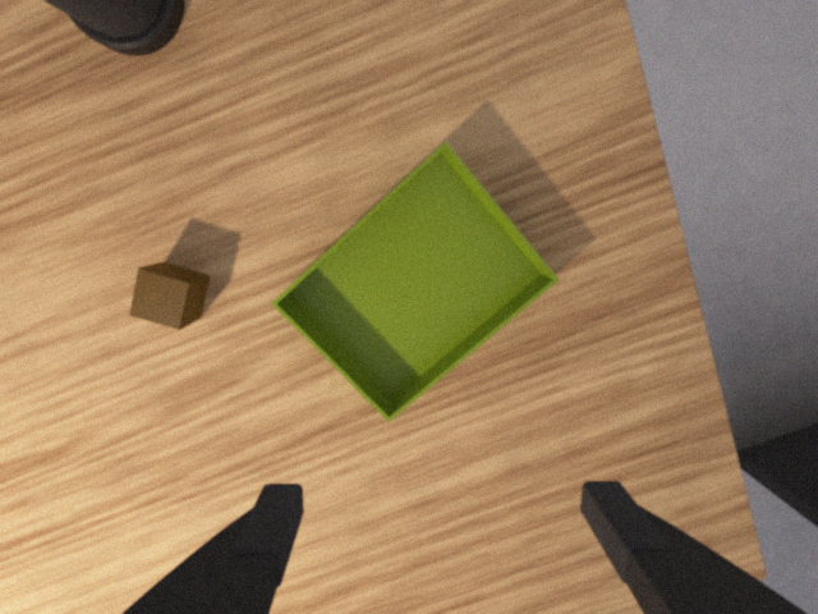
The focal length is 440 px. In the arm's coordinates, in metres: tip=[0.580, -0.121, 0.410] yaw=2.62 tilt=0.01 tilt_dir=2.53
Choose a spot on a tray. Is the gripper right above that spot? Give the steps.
Tray: at (416, 284)
Spot straight below the gripper: (409, 280)
Gap right in the picture ≈ 0.006 m
Gap up in the picture ≈ -0.003 m
Picture right, in the arm's axes = (cos(yaw), sin(yaw)) = (cos(2.62), sin(2.62)) = (-0.867, 0.498)
Picture up, in the arm's axes = (-sin(yaw), cos(yaw)) = (-0.498, -0.867)
Move = gap right × picture right + gap up × picture up = 0.006 × (-0.867, 0.498) + (-0.003) × (-0.498, -0.867) = (-0.004, 0.006) m
Target = tip + move = (0.580, -0.121) + (-0.004, 0.006) = (0.576, -0.115) m
Length of the move = √((-0.004)² + 0.006²) = 0.007 m
Lined up (within 0.02 m)? 0.007 < 0.02, so yes
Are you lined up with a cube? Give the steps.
Cube: at (169, 294)
Spot straight below the gripper: (409, 280)
Gap right in the picture ≈ -0.202 m
Gap up in the picture ≈ -0.005 m
Picture right, in the arm's axes = (cos(yaw), sin(yaw)) = (cos(2.62), sin(2.62)) = (-0.867, 0.498)
Picture up, in the arm's axes = (-sin(yaw), cos(yaw)) = (-0.498, -0.867)
Move = gap right × picture right + gap up × picture up = -0.202 × (-0.867, 0.498) + (-0.005) × (-0.498, -0.867) = (0.178, -0.096) m
Target = tip + move = (0.580, -0.121) + (0.178, -0.096) = (0.758, -0.217) m
Length of the move = √(0.178² + (-0.096)²) = 0.202 m
Lined up (within 0.02 m)? 0.202 ≥ 0.02, so no
